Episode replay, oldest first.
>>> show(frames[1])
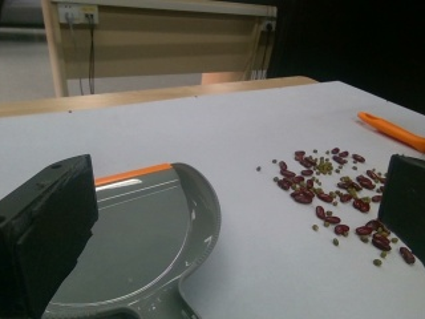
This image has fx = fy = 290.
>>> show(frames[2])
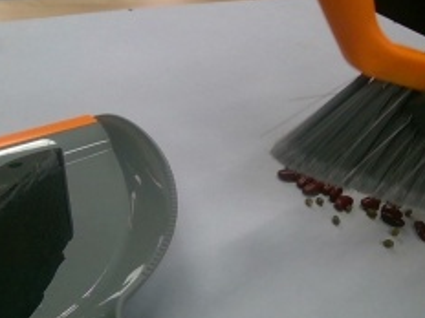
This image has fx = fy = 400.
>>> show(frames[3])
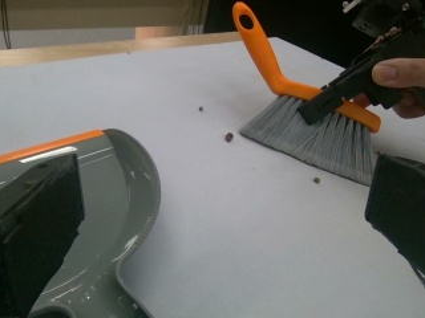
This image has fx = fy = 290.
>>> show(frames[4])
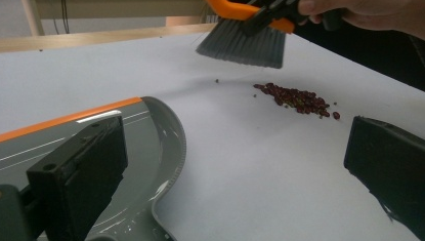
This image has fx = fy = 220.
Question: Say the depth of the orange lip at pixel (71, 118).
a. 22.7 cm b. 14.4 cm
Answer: a

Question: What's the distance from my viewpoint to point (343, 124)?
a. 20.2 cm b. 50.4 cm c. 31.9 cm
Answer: c

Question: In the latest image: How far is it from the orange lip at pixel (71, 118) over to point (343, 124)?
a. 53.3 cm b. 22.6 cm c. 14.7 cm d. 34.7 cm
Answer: d

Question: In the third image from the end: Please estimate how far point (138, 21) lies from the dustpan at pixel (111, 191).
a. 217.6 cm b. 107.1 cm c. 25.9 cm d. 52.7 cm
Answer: c

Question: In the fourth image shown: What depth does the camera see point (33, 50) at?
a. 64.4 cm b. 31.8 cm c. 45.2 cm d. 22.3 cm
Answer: b

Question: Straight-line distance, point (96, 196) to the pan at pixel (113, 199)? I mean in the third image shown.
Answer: 1.3 cm

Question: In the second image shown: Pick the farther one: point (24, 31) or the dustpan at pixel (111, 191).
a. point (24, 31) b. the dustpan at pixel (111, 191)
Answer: a

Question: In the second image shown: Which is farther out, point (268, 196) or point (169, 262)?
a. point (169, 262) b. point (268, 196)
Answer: b

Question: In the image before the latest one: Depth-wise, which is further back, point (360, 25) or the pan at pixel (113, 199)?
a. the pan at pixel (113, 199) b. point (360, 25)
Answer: b

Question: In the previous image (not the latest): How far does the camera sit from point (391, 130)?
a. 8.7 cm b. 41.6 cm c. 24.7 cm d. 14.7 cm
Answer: b

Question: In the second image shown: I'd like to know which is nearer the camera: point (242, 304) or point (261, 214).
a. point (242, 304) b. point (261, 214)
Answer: a

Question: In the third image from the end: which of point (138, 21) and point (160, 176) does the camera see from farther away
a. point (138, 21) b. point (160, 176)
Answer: a

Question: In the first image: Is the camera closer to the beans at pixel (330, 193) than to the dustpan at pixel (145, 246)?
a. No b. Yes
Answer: a

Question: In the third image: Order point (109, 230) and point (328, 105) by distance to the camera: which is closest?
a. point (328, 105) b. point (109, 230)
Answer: b

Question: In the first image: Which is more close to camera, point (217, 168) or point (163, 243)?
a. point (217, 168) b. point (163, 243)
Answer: b

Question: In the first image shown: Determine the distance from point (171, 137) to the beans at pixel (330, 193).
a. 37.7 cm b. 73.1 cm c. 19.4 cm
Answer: c

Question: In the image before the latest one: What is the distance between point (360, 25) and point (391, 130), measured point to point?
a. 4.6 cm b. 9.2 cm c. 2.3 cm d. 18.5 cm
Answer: d

